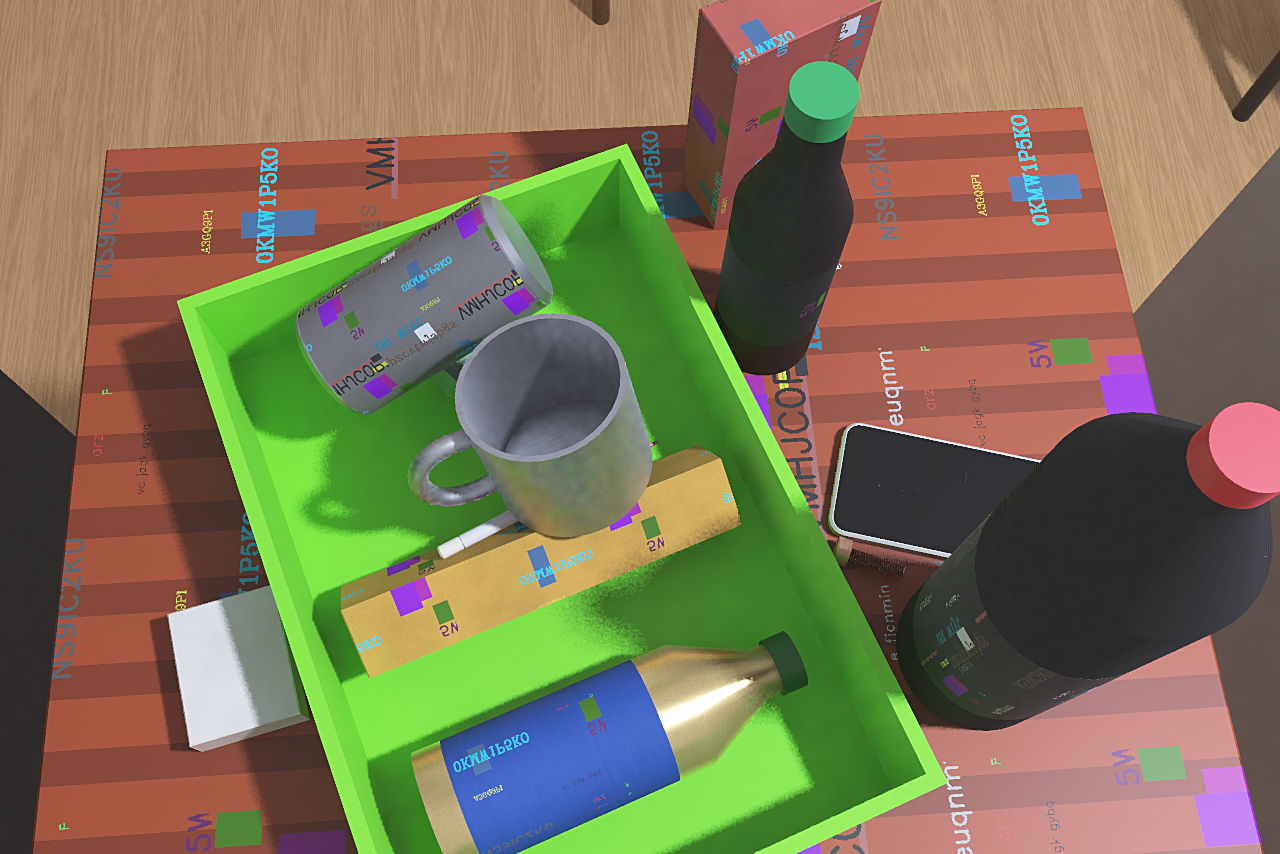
(1) I need to know if the can located at (x=422, y=306) is closer than 40 inches to the camera.
Solution: Yes
(2) Estimate the true distance between the bolt located at (x=864, y=558) and the box located at (x=235, y=669).
Solution: ~13.4 inches
(3) Of the bottle located at (x=789, y=226) and the bolt located at (x=864, y=558), which sits deeper in the scene?
Solution: The bolt
(4) What's the distance to the box located at (x=235, y=669) from the camera position?
Solution: ~24.8 inches
(5) How far does the camera sit from the point at (x=614, y=635)?
Solution: ~26.1 inches
(6) Measure how far the point at (x=614, y=635) and the can located at (x=422, y=306) are from each other.
Solution: ~8.0 inches
